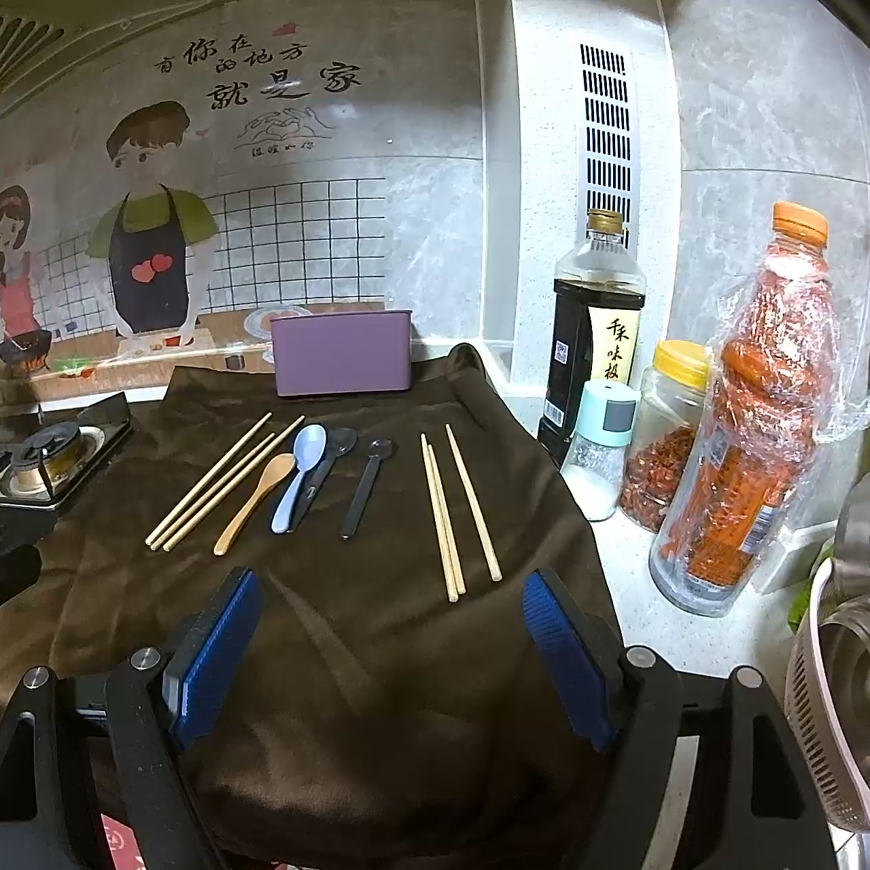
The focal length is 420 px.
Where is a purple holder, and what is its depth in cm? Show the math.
Pixel: (325, 354)
Edge pixels: (274, 356), (410, 349)
Size in pixels = √((410 − 274)² + (356 − 349)²) = 136 px
Actual size ≈ 18.0 cm
Distance = focal length × actual size / size in pixels = 420 × 18.0 / 136 = 55.6 cm
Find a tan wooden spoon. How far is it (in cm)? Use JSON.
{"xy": [283, 464], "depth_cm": 41.4}
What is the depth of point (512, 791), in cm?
14.6
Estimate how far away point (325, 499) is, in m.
0.38
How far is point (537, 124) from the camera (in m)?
0.30
